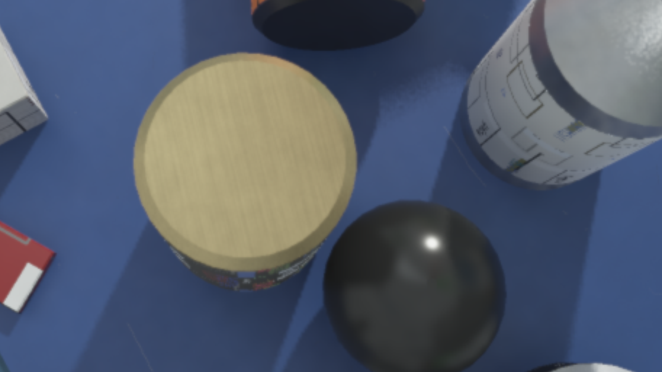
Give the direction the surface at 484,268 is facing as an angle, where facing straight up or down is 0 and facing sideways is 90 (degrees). 40°
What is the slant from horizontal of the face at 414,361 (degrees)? 51°
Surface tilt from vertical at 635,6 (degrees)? 33°
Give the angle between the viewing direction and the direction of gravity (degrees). 12°
